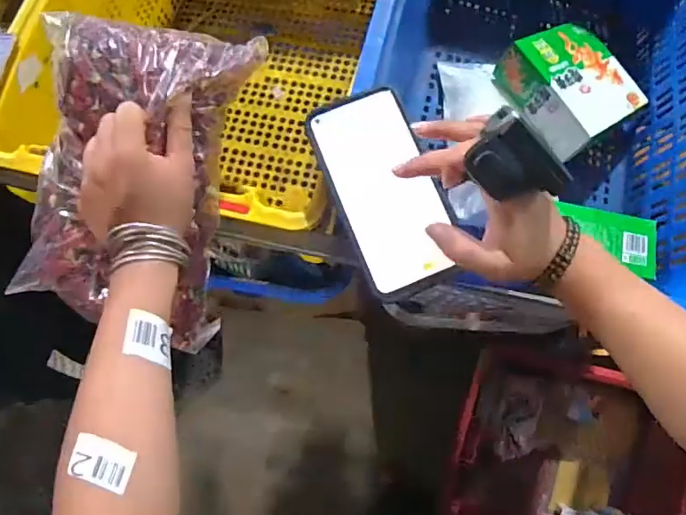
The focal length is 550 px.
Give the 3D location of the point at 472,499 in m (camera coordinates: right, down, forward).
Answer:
(0.314, 0.619, 1.271)

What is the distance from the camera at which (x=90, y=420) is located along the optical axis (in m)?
0.297

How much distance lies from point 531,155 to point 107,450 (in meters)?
0.304

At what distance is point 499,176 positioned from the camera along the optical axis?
0.317m

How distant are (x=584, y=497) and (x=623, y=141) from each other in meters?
0.977

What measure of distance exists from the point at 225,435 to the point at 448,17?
1.109m

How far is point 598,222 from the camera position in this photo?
0.541m

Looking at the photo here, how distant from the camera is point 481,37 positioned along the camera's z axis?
777 millimetres

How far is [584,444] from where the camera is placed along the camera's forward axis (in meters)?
1.219

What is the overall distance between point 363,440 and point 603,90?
1.002 meters

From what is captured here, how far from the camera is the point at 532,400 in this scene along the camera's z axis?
122.5 cm

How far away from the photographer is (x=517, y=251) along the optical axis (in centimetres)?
34.0

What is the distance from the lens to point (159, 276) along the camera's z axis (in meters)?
0.370

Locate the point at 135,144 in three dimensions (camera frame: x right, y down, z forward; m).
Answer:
(-0.147, -0.077, 0.358)

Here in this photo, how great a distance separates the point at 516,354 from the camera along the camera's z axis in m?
1.195

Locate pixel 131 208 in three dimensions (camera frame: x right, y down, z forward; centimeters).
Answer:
(-15.1, -3.4, 36.8)
